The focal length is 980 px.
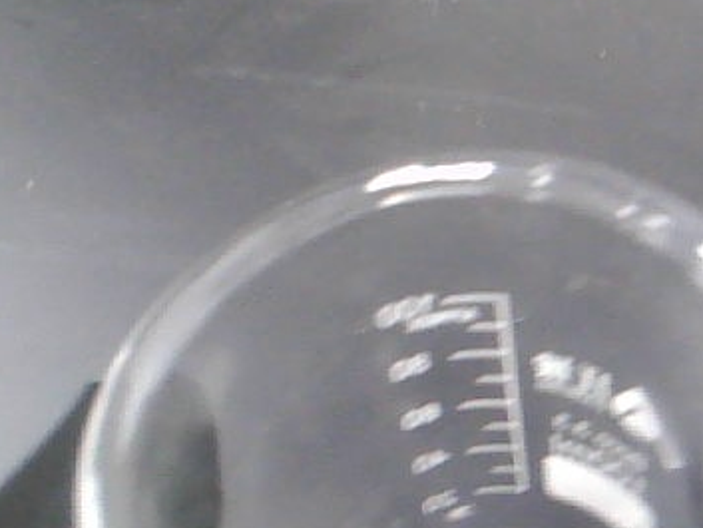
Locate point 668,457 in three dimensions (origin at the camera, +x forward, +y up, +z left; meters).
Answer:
(0.110, -0.022, -0.036)

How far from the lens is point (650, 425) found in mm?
112

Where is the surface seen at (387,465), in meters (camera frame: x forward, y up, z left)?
(0.126, -0.025, -0.005)

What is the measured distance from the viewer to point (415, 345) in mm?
121

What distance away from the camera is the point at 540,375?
0.396 feet

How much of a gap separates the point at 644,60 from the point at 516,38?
0.034m

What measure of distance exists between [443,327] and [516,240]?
1.5cm

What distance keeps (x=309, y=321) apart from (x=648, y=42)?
0.166 metres

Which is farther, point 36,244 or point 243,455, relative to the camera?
point 36,244

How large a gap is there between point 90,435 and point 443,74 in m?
0.173

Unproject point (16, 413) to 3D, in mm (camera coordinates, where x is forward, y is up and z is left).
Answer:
(198, -28, 63)

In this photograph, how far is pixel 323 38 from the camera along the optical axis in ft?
0.877

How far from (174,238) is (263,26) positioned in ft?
0.264

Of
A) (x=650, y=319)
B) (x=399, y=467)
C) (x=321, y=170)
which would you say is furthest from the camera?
(x=321, y=170)

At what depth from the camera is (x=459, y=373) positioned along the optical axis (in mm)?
123

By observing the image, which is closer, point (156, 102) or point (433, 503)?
point (433, 503)

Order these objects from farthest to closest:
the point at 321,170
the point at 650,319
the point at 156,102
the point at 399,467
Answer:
1. the point at 156,102
2. the point at 321,170
3. the point at 399,467
4. the point at 650,319

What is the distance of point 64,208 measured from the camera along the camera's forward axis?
0.781 feet

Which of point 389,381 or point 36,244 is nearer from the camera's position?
point 389,381

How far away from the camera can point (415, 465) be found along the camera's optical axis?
0.421 feet

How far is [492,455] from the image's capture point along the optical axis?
0.129 m

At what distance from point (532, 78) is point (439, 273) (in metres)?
0.139

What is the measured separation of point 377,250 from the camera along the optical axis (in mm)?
115
